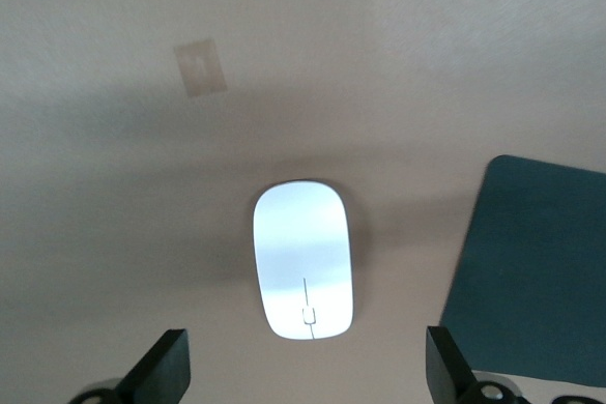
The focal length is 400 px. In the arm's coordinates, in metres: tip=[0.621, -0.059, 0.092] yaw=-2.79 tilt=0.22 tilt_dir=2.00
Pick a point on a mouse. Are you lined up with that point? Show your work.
Mouse: at (303, 273)
Spot straight below the gripper: (314, 242)
Error right in the image ≈ -0.009 m
Error up in the image ≈ -0.020 m
Image right, in the arm's axes = (cos(yaw), sin(yaw)) = (cos(-2.79), sin(-2.79)) = (-0.939, -0.344)
Image up, in the arm's axes = (-sin(yaw), cos(yaw)) = (0.344, -0.939)
Move = error right × image right + error up × image up = -0.009 × (-0.939, -0.344) + (-0.020) × (0.344, -0.939) = (0.002, 0.022) m
Target = tip + move = (0.621, -0.059) + (0.002, 0.022) = (0.623, -0.037) m
Distance to move = √(0.002² + 0.022²) = 0.022 m
Lined up (within 0.02 m)? 0.022 ≥ 0.02, so no
